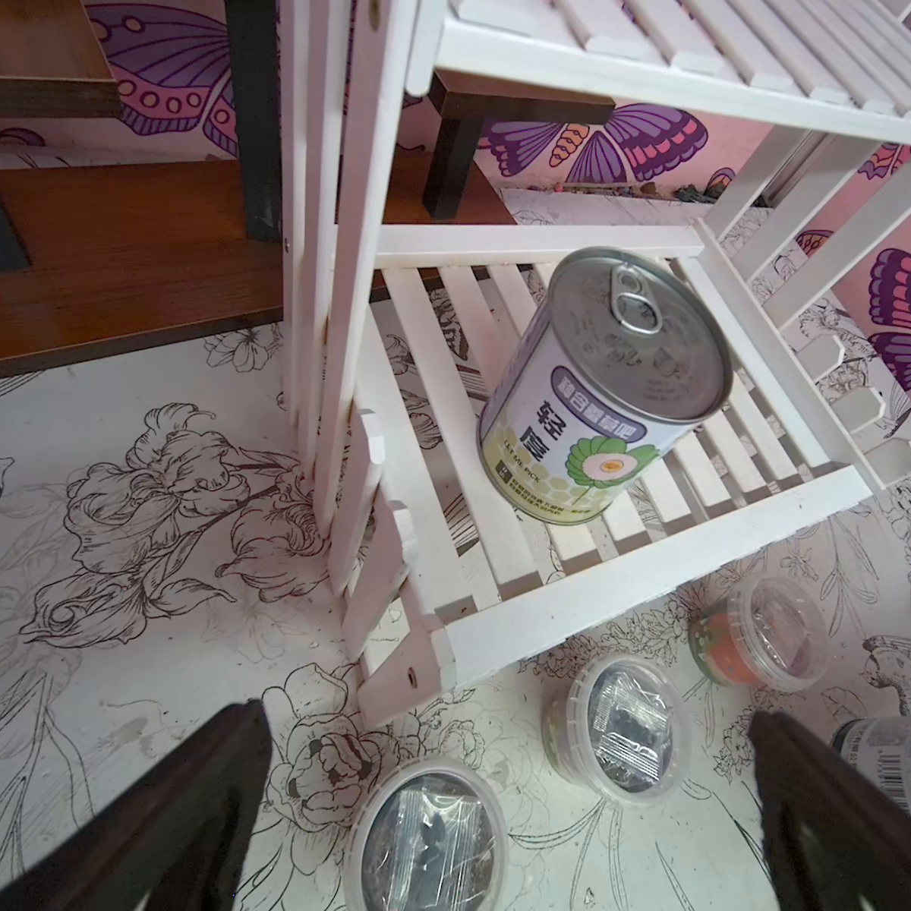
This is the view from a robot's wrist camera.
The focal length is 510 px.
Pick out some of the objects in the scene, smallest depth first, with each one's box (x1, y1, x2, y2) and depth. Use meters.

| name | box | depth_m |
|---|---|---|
| tin can | [480, 247, 733, 525] | 0.173 |
| clear plastic container | [343, 757, 511, 911] | 0.221 |
| clear plastic container | [542, 654, 691, 806] | 0.268 |
| clear plastic container | [689, 575, 830, 692] | 0.329 |

